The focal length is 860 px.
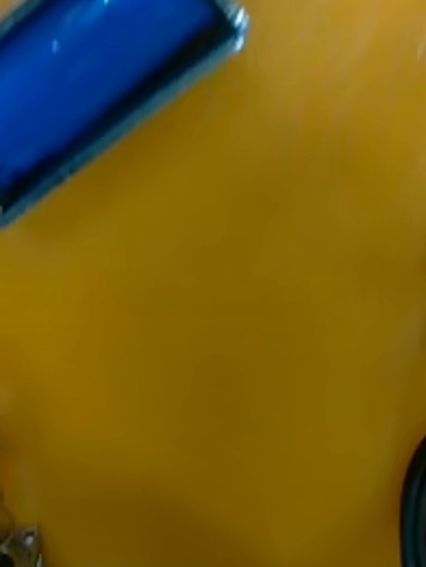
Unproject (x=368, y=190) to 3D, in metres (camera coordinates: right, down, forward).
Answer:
(0.017, -0.010, 0.097)

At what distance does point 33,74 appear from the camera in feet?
0.246

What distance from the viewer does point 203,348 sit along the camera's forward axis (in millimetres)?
100

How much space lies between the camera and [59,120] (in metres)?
0.077

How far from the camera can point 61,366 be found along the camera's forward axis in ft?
0.321

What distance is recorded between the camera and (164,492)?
0.344 feet

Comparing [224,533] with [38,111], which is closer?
[38,111]

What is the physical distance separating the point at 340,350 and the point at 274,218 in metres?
0.018

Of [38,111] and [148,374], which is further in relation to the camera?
[148,374]

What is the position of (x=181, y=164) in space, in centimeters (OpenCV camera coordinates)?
(-0.4, -1.3, 9.3)

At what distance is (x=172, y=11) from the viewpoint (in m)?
0.075

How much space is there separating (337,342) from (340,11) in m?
0.037

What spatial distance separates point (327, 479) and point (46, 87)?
5.9cm

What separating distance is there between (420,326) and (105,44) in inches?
2.00

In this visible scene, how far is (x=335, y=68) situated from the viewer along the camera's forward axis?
0.093 meters

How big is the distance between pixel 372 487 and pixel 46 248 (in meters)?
0.050

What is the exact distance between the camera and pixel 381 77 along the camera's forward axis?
0.307 feet

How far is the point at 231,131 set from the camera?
0.093 metres

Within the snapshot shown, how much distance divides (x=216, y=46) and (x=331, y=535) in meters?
0.064

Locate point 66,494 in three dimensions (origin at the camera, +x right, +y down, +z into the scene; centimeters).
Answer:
(-1.8, 2.6, 10.3)
